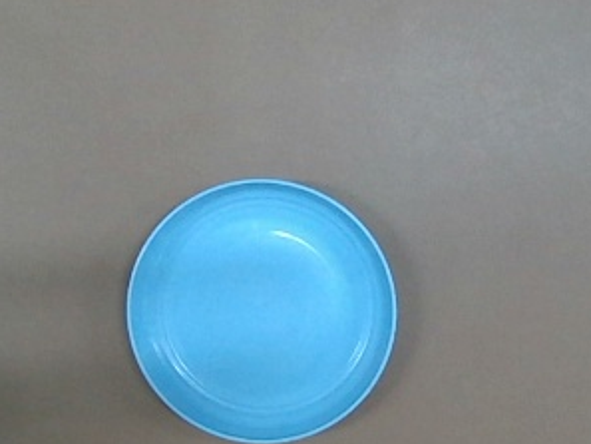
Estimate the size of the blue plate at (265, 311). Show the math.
True span ≈ 20.0 cm
Opposite edges: (126, 311), (396, 311)
Apparent span = 396 − 126 = 270 px
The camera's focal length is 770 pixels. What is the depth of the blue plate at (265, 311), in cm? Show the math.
Distance from the camera = focal length × true span / apparent span = 770 × 20.0 / 270 = 57.0 cm
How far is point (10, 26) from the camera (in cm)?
56.7
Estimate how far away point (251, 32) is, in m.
0.570
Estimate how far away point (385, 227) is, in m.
0.586
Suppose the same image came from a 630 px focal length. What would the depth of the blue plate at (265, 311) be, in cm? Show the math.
Distance from the camera = focal length × true span / apparent span = 630 × 20.0 / 270 = 46.7 cm
